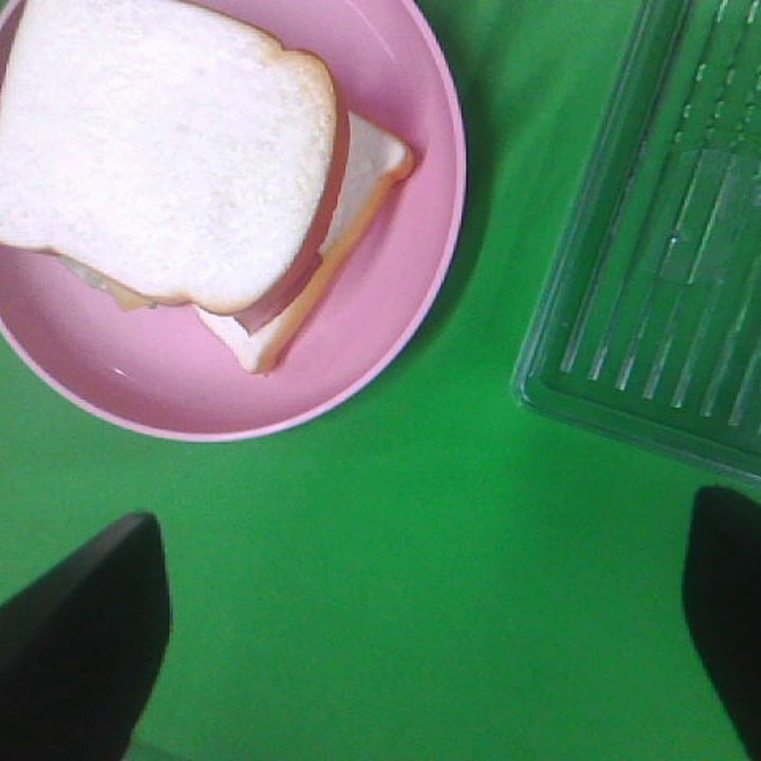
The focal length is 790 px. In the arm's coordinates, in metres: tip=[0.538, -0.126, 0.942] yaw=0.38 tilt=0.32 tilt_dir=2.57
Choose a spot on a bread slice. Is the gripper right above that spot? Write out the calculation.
Bread slice: at (168, 146)
Where the gripper would land: (494, 379)
Offset right in the image ≈ -0.114 m
Offset up in the image ≈ 0.086 m
Image right, in the arm's axes = (cos(yaw), sin(yaw)) = (cos(0.38), sin(0.38)) = (0.929, 0.371)
Image up, in the arm's axes = (-sin(yaw), cos(yaw)) = (-0.371, 0.929)
Move = offset right × image right + offset up × image up = -0.114 × (0.929, 0.371) + 0.086 × (-0.371, 0.929) = (-0.138, 0.038) m
Target = tip + move = (0.538, -0.126) + (-0.138, 0.038) = (0.400, -0.088) m
Length of the move = √((-0.138)² + 0.038²) = 0.143 m
Lined up (within 0.02 m)? 0.143 ≥ 0.02, so no
